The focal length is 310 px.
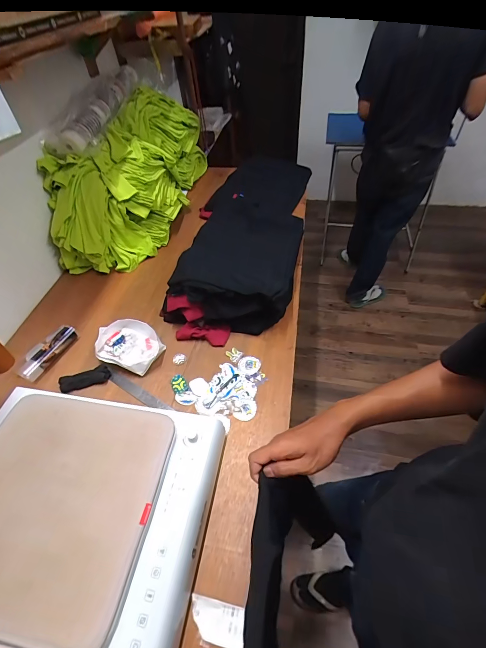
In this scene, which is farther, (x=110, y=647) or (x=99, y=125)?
(x=99, y=125)

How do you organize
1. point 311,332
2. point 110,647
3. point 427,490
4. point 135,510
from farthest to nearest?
point 311,332, point 135,510, point 110,647, point 427,490

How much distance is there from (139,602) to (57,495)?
238mm

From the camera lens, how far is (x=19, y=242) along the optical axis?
3.497ft

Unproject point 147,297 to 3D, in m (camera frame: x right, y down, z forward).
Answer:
(-0.340, -0.095, 1.115)

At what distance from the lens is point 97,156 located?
1.048 metres

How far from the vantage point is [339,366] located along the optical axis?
5.829 ft

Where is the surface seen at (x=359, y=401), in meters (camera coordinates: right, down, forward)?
(0.163, 0.109, 0.438)

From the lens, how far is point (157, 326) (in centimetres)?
100.0

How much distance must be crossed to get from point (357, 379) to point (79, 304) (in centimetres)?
139.8

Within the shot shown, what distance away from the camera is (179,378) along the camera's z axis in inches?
33.52

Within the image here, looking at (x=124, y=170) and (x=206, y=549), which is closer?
(x=206, y=549)

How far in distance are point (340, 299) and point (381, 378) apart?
0.605 metres

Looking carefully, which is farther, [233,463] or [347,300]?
[347,300]

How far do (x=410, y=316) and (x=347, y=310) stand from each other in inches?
15.88

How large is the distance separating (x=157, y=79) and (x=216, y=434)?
4.847 ft

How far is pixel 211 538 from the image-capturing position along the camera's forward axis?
63.5cm

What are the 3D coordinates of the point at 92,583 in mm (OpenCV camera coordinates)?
(-248, 429, 519)

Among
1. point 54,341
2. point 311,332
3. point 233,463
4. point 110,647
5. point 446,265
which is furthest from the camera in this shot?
point 446,265

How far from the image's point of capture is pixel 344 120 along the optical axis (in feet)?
6.119

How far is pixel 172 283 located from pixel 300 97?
106.5 cm

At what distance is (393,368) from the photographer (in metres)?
1.744

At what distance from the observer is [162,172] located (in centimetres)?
120.3
